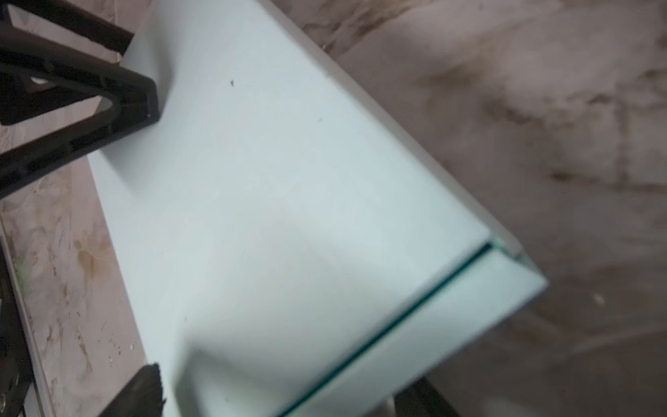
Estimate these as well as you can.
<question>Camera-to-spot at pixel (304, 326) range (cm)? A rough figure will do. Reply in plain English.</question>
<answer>Approximately 8 centimetres.</answer>
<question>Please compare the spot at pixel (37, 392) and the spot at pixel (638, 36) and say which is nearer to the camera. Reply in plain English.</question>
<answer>That's the spot at pixel (638, 36).</answer>
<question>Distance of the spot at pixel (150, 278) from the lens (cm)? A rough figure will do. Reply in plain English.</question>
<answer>The depth is 11 centimetres.</answer>
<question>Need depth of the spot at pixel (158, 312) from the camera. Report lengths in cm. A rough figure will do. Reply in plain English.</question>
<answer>It's 10 centimetres away.</answer>
